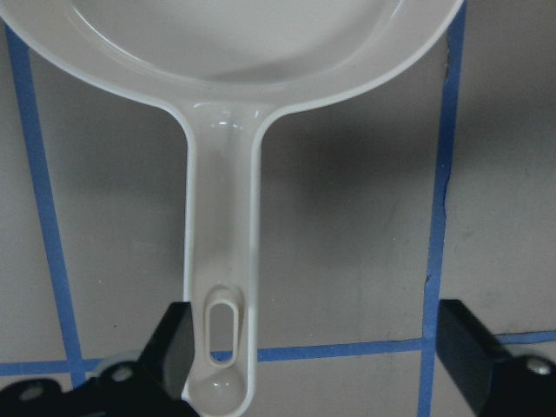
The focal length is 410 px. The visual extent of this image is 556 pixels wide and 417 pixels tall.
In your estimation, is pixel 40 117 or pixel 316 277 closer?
pixel 40 117

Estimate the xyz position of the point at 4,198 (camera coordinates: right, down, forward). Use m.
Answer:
(-0.162, -0.005, 0.234)

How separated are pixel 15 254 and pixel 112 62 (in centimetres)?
13.2

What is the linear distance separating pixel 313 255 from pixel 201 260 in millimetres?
96

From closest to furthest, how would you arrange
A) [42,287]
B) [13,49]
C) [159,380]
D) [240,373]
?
[159,380] → [240,373] → [13,49] → [42,287]

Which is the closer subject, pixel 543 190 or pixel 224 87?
pixel 224 87

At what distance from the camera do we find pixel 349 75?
8.48 inches

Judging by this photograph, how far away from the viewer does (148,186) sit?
23.9 cm

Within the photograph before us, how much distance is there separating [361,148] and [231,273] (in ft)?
0.368

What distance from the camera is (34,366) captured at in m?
0.264

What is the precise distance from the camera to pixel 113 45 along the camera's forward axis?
214 mm

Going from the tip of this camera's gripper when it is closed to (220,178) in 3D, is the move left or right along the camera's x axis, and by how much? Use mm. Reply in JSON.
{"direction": "left", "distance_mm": 41}

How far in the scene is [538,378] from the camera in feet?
0.304

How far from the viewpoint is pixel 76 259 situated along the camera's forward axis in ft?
0.811

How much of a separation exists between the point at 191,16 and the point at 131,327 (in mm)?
192

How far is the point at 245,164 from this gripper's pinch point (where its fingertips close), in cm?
6.8

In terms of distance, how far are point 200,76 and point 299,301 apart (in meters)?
0.150

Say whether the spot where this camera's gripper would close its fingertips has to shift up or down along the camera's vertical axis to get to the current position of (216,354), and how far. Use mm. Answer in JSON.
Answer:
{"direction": "down", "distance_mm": 59}

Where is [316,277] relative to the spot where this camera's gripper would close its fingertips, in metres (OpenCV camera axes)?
(0.009, 0.007, 0.103)

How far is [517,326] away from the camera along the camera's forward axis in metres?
0.284

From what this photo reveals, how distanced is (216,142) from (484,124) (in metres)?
0.164

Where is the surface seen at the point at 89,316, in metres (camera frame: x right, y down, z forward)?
(-0.125, 0.070, 0.258)

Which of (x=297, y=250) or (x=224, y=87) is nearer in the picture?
(x=224, y=87)

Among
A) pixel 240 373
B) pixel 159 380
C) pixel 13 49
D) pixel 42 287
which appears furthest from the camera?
pixel 42 287

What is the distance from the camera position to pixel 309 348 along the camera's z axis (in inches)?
10.87

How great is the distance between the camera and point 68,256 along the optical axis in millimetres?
247

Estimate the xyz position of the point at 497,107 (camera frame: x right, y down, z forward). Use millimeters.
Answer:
(127, -60, 242)
